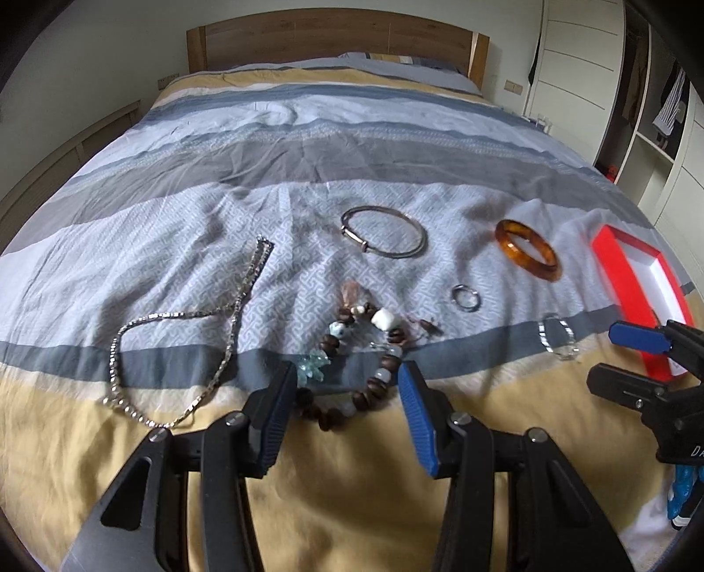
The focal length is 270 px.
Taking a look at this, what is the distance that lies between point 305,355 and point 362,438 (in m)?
0.052

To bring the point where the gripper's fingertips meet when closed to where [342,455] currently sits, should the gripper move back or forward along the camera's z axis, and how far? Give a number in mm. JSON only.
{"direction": "back", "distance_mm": 23}

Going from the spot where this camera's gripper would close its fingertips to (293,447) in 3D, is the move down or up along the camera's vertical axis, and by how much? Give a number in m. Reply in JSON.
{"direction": "down", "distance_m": 0.031}

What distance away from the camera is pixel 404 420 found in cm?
11.9

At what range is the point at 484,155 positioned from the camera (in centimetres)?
36.8

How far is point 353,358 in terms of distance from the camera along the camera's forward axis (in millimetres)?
140

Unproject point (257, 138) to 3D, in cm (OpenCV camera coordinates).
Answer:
(-13.9, -23.9, 34.4)

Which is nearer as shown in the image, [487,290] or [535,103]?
[487,290]

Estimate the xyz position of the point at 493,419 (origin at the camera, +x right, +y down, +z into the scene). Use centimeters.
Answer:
(7.7, 6.6, 11.9)

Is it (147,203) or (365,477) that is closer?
(365,477)

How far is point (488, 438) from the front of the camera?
0.213 feet

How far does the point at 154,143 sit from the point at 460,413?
0.666m

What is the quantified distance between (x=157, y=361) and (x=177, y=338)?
0.019 meters

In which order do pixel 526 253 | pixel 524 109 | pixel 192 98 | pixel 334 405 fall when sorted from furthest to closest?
pixel 524 109
pixel 192 98
pixel 526 253
pixel 334 405

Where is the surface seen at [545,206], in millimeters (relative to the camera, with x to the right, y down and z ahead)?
(266, -122, 279)

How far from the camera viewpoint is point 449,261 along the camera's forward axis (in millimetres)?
188

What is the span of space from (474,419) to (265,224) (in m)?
0.190

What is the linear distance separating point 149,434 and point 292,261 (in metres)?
0.137

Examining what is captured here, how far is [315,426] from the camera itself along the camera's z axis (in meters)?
0.115

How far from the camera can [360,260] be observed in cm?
18.3

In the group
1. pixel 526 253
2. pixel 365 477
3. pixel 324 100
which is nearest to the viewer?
pixel 365 477

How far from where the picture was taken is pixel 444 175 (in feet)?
0.926

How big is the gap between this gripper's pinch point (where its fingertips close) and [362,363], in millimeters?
11

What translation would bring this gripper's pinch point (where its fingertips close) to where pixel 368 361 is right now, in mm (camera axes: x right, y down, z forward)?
(11, 0, 8)

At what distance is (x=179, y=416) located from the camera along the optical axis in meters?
0.106

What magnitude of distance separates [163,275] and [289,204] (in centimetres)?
11.8
